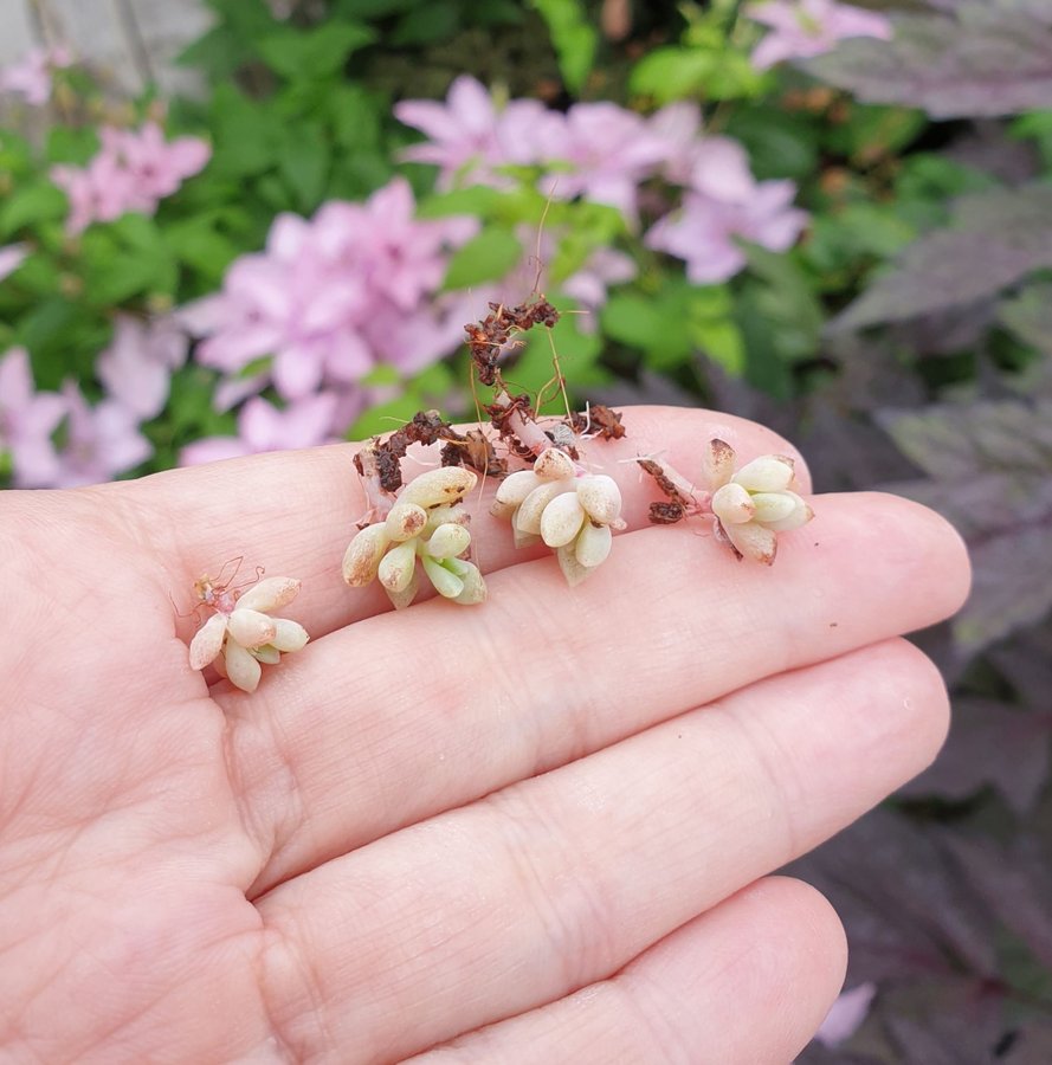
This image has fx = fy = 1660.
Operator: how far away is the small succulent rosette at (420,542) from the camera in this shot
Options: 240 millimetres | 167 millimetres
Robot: 167 millimetres
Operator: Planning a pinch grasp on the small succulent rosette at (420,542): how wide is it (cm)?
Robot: 1.6 centimetres
